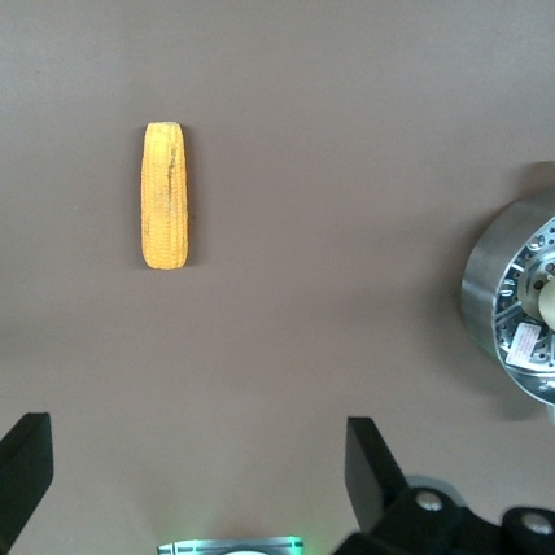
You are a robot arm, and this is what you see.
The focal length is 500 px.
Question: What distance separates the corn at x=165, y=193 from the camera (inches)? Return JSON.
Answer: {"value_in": 20.2}

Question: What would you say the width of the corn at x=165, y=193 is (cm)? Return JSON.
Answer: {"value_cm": 4.8}

